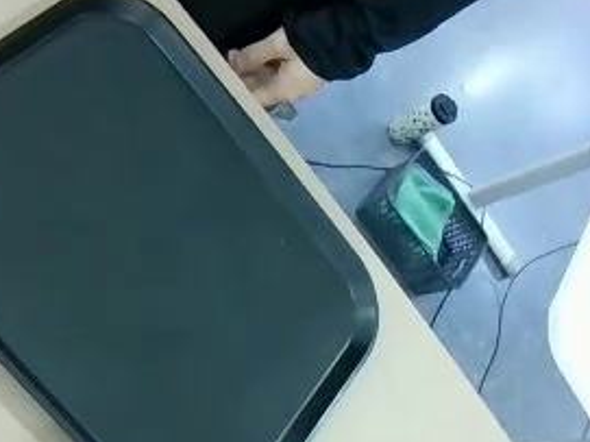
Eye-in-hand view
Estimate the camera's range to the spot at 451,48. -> ~239.0 cm.
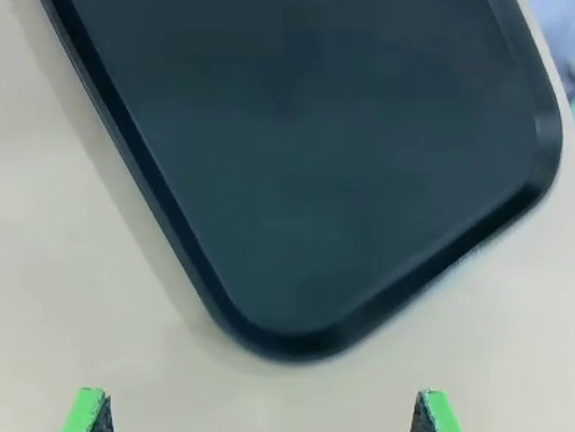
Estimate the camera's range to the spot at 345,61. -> ~28.4 cm.
